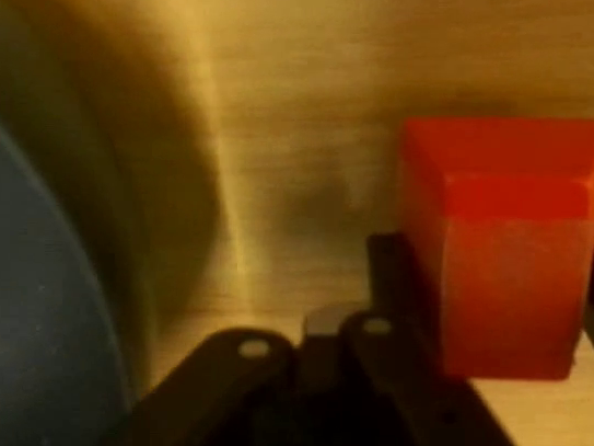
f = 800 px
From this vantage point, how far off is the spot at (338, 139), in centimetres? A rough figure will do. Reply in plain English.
Looking through the camera, the spot at (338, 139) is about 17 centimetres away.
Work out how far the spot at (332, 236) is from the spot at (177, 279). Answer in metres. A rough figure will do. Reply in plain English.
The Euclidean distance from the spot at (332, 236) to the spot at (177, 279) measures 0.04 metres.
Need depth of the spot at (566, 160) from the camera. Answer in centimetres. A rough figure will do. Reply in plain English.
Relative to the camera, the spot at (566, 160) sits at a depth of 13 centimetres.
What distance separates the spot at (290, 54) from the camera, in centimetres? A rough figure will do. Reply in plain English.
In camera coordinates, the spot at (290, 54) has a depth of 17 centimetres.
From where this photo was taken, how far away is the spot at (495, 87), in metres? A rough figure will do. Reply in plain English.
The spot at (495, 87) sits 0.16 metres from the camera.
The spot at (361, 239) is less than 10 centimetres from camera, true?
no
